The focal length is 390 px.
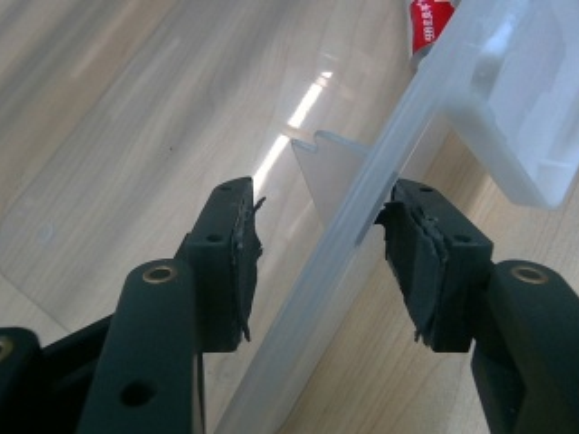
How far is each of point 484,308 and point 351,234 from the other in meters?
0.034

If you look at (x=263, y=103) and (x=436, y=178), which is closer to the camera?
(x=436, y=178)

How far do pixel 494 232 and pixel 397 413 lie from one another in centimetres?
8.1

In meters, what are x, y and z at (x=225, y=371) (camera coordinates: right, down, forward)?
(-0.026, 0.063, 0.160)

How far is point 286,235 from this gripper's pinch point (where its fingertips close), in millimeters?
65

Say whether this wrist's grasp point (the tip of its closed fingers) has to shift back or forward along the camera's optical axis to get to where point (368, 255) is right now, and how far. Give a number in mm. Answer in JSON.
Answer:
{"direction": "forward", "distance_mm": 54}

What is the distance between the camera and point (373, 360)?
15.1 cm

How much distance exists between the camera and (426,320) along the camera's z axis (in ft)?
0.272

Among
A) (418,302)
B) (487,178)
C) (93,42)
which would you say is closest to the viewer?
(418,302)

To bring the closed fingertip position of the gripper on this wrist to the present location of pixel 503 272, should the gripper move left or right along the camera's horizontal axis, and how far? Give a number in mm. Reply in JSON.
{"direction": "right", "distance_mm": 29}

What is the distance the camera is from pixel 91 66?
23.1cm

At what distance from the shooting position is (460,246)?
7.5 cm

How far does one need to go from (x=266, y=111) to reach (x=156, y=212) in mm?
74

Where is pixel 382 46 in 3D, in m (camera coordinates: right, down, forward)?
(0.048, -0.087, 0.199)

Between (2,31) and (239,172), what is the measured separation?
0.201 meters

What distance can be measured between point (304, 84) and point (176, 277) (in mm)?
151

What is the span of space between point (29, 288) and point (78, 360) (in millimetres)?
151

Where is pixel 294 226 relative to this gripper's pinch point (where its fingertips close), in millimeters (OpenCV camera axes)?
(-9, 2, 64)

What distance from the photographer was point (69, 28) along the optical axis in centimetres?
24.5

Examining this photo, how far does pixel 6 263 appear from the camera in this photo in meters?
0.197

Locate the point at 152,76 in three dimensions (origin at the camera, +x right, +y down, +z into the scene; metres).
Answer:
(-0.076, -0.078, 0.220)

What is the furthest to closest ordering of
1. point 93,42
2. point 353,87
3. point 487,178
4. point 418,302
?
point 93,42 > point 353,87 > point 487,178 > point 418,302

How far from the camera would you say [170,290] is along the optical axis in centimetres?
7.1

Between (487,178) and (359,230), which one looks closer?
(359,230)

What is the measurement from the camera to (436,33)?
170mm

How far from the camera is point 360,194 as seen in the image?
97 millimetres
